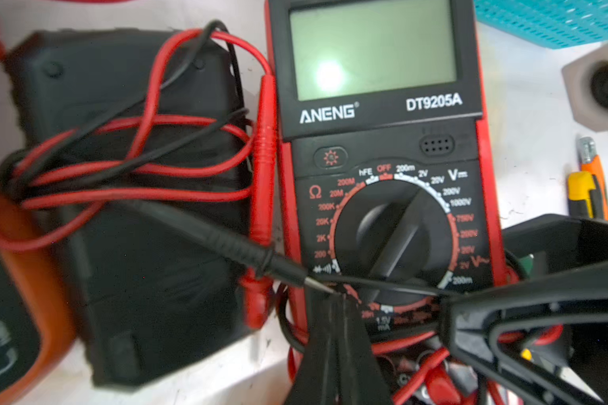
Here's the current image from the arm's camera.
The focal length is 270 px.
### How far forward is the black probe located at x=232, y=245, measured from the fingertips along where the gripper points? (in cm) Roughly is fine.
1cm

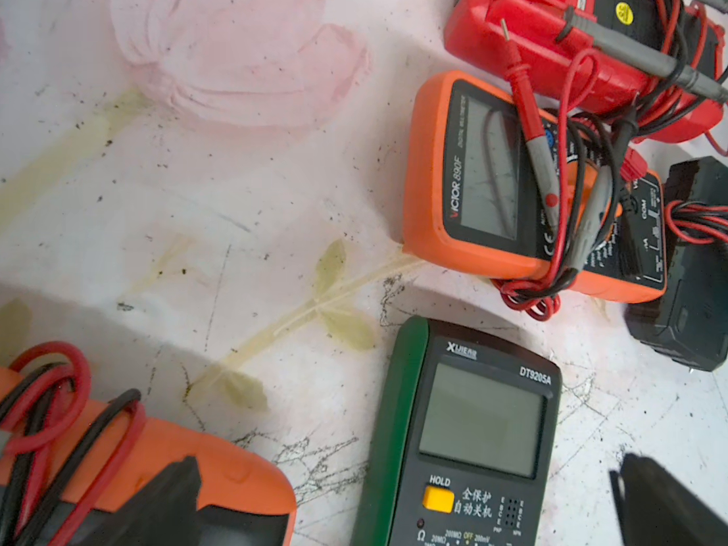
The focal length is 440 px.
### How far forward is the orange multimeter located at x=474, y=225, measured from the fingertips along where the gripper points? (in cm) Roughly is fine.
11cm

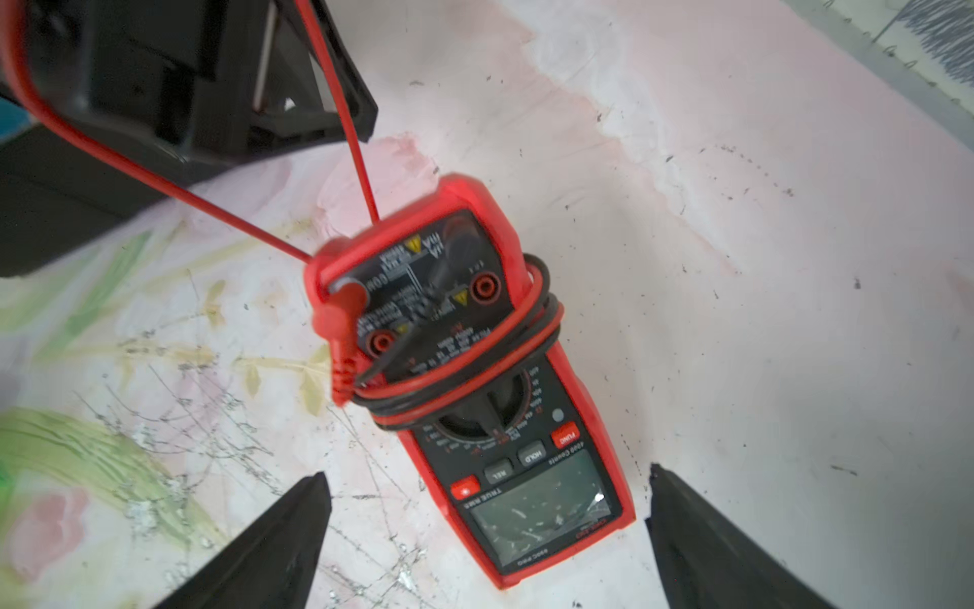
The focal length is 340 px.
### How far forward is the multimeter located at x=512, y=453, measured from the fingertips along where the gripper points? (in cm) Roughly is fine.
4cm

